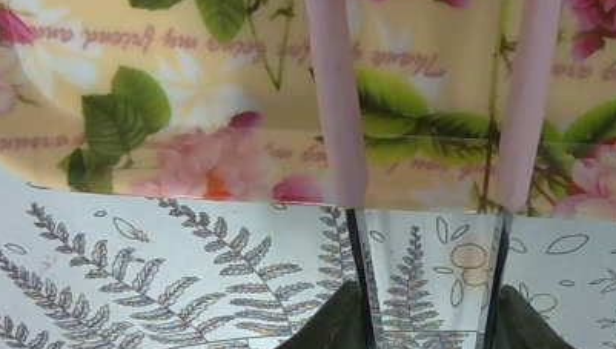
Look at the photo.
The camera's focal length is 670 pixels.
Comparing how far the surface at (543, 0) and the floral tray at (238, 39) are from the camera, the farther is the floral tray at (238, 39).
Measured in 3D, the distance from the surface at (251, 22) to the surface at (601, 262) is 10 centimeters.
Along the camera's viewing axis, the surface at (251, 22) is 14 centimeters out.
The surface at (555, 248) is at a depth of 16 centimeters.
